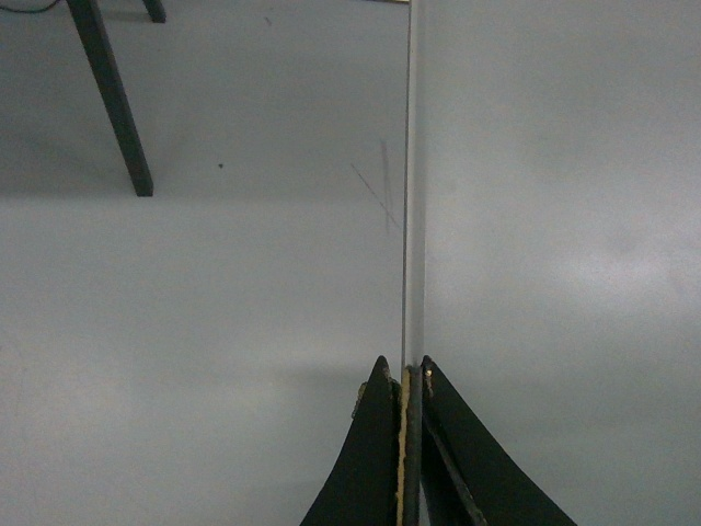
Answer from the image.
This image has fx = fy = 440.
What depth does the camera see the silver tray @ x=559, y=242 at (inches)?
4.7 in

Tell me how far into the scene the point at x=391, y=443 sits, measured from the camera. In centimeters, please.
7.2 cm

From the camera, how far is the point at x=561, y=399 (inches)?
4.2 in

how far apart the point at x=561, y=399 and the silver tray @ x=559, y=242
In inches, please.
1.6 in

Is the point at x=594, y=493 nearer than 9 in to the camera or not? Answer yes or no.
Yes

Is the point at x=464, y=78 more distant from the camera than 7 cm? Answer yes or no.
Yes

